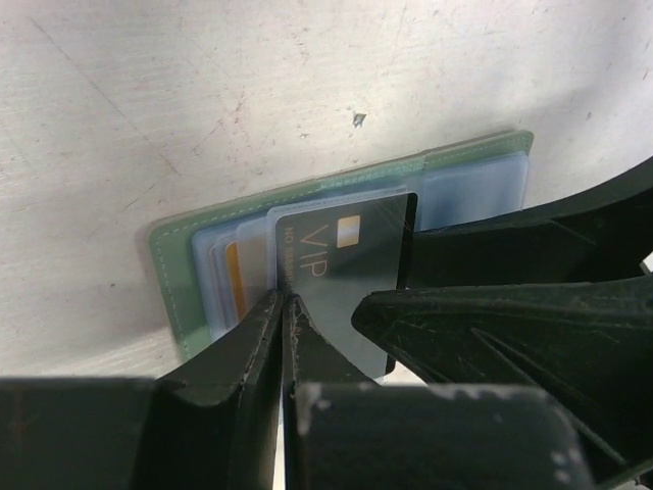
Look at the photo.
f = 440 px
Checking: how far is the surface at x=649, y=169 from my camera right now (centimetres)? Reply in plain English.

The z-distance from the camera to the surface at x=649, y=169 is 15.0 centimetres.

I'd like to know which is nearer the camera: the surface at x=379, y=160 or the surface at x=422, y=313. Reply in plain English.

Between the surface at x=379, y=160 and the surface at x=422, y=313, the one more in the foreground is the surface at x=422, y=313.

So how far is the surface at x=379, y=160 from the surface at x=160, y=341 (centimetres)? Reply in plain English.

Measured point to point, the surface at x=379, y=160 and the surface at x=160, y=341 are 9.9 centimetres apart.

How far are the surface at x=422, y=313 and the surface at x=233, y=135 from each other (centimetres)? Reply in plain English.

The real-world distance between the surface at x=422, y=313 and the surface at x=233, y=135 is approximately 7.6 centimetres.

